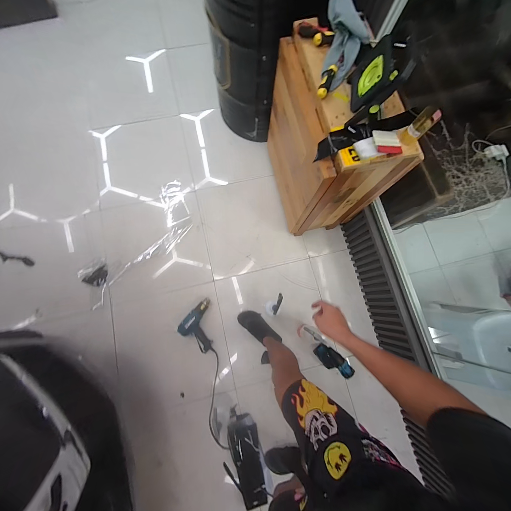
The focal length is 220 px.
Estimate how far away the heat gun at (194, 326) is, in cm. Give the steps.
Opposite edges: (202, 300), (205, 353)
Actual span ≈ 30.6 cm
Span in the image = √((205 − 202)² + (353 − 300)²) = 53 px
Distance = focal length × actual span ÷ span in the image = 220 × 30.6 ÷ 53 = 127.0 cm
